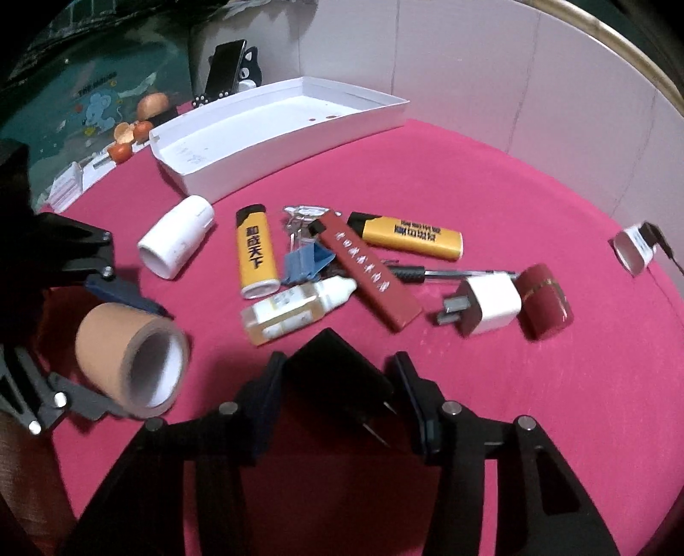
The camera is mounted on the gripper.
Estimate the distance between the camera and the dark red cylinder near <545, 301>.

about 0.116 m

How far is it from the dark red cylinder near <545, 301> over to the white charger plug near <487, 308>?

about 0.047 m

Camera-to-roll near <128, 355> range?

about 0.080 m

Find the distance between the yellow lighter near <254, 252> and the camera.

about 0.154 m

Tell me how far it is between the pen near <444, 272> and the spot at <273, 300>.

about 0.101 m

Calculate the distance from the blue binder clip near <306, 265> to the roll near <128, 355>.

about 0.097 m

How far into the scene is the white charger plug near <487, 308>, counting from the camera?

about 0.112 m

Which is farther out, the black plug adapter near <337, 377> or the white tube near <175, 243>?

the white tube

